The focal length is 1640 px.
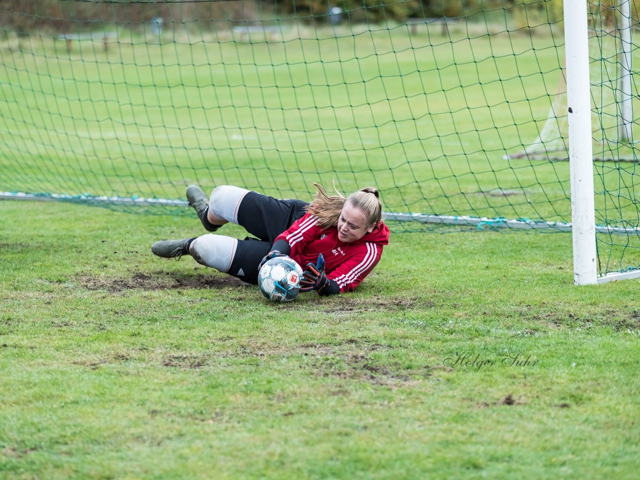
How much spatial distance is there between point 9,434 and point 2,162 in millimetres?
20187

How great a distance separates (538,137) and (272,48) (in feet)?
163

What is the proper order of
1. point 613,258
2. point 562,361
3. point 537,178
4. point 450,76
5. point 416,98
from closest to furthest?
1. point 562,361
2. point 613,258
3. point 537,178
4. point 416,98
5. point 450,76

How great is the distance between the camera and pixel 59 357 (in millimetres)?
8289

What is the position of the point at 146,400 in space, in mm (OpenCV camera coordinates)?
(-751, 694, 7093)

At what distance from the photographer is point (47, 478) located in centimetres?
576

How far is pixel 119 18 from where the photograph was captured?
7438 centimetres

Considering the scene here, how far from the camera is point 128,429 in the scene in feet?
21.3

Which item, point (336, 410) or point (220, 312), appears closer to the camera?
point (336, 410)

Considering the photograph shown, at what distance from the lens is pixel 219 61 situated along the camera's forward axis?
7166 centimetres

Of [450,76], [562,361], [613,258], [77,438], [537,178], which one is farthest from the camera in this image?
[450,76]

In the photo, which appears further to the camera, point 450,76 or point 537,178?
point 450,76

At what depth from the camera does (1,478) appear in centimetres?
578

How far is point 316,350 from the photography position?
8414mm

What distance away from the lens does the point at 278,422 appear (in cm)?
659

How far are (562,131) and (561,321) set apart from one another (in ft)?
51.1

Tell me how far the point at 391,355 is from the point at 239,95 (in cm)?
4553

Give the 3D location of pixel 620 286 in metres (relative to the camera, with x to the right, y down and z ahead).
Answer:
(1.98, 0.31, 10.82)

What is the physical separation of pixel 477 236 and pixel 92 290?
15.4ft

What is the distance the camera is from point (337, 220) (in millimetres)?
10860

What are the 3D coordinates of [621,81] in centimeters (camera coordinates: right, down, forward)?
(380, -200, 2074)

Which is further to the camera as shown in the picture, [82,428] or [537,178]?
[537,178]

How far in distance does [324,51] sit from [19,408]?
67.1 m
